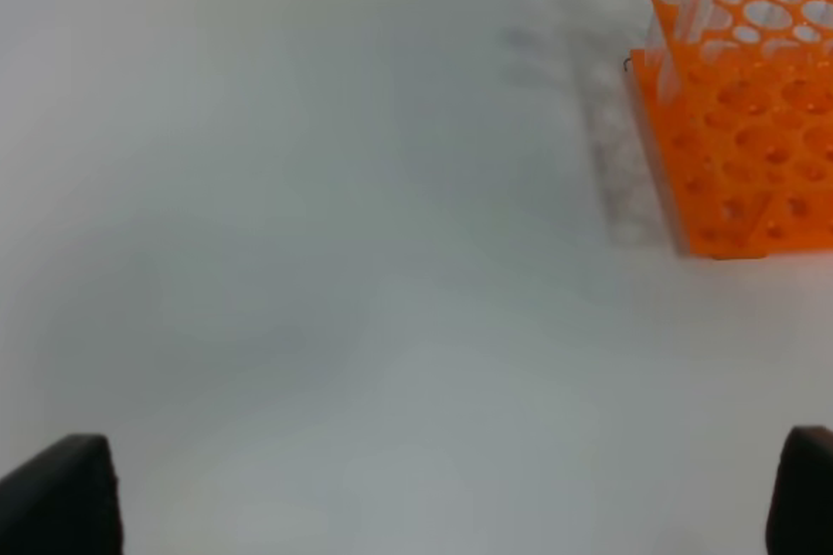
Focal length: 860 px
[request] Is the gripper more to the left than the test tube rack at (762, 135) is?
[reply] yes
[request] What advance is still needed to bring the fingertips level with the test tube rack? (in cm) Number only.
[reply] 31.1
